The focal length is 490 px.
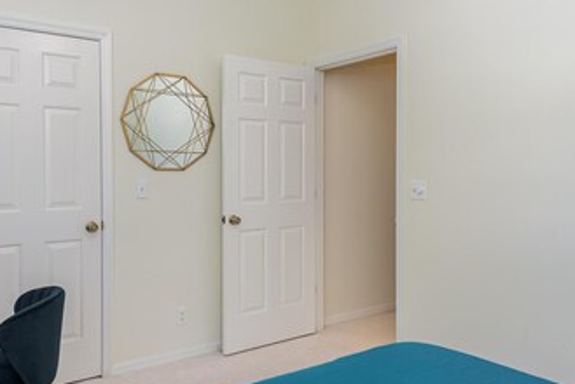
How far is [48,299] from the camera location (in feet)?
6.47

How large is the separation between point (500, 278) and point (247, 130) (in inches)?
71.8

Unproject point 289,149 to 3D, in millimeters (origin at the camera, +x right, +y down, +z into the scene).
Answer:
(3, -323, 3663)

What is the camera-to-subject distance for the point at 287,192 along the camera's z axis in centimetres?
366

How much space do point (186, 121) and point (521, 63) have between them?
1.99 meters

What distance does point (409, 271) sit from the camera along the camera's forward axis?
3.17m

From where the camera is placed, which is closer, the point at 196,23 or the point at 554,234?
the point at 554,234

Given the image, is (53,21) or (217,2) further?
(217,2)

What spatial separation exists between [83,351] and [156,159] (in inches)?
49.4

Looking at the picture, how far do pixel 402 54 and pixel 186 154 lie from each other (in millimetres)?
1536

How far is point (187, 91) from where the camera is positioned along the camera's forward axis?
325cm

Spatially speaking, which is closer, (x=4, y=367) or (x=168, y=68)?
(x=4, y=367)

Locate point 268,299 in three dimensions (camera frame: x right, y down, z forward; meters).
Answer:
(-0.15, 0.77, 3.57)

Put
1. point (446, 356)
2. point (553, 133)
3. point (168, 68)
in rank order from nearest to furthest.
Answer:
point (446, 356) → point (553, 133) → point (168, 68)

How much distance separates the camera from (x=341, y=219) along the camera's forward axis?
161 inches

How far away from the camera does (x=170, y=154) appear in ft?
10.5

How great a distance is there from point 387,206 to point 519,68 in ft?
6.68

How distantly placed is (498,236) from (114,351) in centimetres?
235

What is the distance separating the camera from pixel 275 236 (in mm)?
3598

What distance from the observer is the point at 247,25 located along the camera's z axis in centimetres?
357

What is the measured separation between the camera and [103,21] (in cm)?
293

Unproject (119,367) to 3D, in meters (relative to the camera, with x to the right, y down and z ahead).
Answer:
(-1.06, 1.10, 3.05)

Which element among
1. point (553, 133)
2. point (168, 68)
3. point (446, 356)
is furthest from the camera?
point (168, 68)
